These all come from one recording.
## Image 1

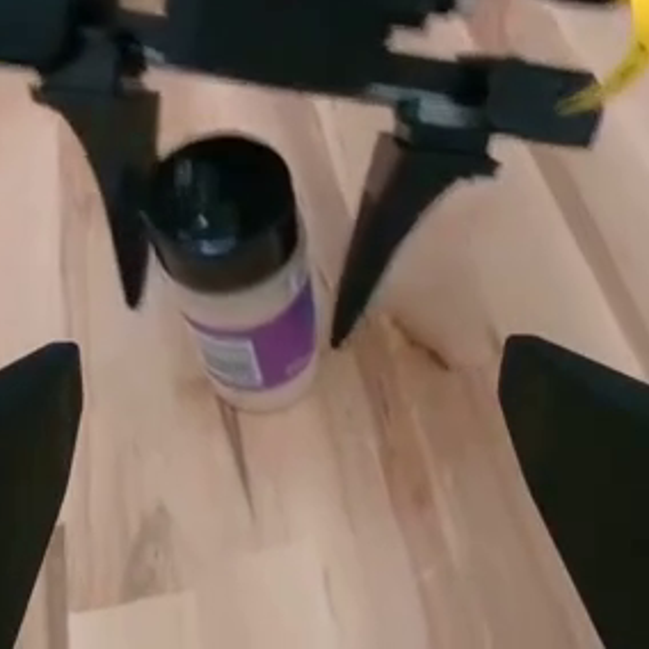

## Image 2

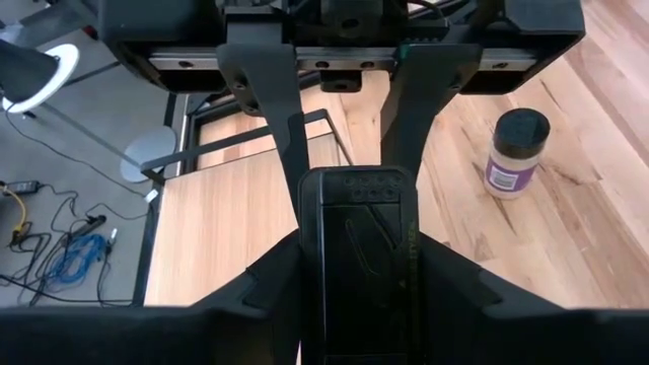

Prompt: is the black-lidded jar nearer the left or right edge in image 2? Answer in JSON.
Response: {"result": "right"}

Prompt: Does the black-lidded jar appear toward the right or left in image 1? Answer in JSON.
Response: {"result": "left"}

